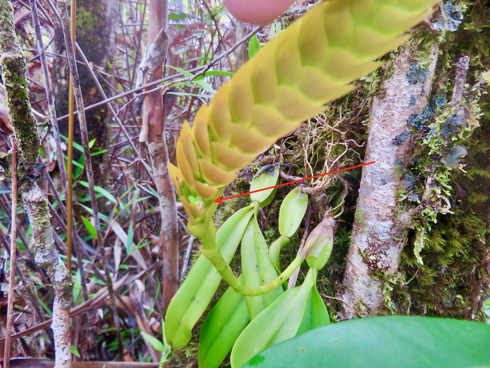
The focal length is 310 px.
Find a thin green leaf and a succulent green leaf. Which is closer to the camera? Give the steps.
Thin green leaf: at (100, 191), depth ~ 40.4 cm
Succulent green leaf: at (202, 282), depth ~ 20.9 cm
Compare the depths: 20.9 < 40.4
Answer: succulent green leaf
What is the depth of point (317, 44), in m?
0.09
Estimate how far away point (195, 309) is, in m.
0.20
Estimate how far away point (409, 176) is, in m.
0.18
